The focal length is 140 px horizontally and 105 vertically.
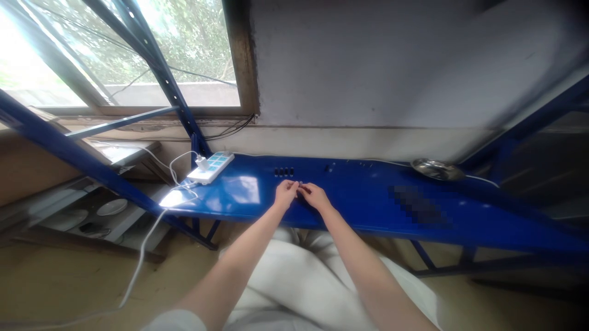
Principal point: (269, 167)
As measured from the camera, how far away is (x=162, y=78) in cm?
47.6

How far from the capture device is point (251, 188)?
177.0 centimetres

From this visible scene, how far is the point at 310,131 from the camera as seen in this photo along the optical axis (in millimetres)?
593

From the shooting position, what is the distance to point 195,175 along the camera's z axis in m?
0.534

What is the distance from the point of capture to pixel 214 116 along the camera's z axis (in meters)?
0.622

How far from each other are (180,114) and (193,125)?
6.7cm

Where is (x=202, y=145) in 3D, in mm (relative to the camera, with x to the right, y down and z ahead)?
(-322, -139, 690)

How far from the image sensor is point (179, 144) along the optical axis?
0.735 m

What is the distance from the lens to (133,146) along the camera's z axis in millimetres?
688

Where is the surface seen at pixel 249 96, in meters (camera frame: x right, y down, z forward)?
(-0.073, -0.342, 0.525)

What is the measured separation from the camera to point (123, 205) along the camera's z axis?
0.697 metres

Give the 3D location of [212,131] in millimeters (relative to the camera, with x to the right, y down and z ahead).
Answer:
(-256, -209, 641)

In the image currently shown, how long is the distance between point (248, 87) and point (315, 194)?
0.520 metres

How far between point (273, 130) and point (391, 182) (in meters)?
0.536

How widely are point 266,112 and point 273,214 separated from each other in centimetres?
48.5

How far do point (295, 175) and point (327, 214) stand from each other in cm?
28.7

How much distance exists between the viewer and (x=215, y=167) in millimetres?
581

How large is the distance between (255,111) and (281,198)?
450 millimetres
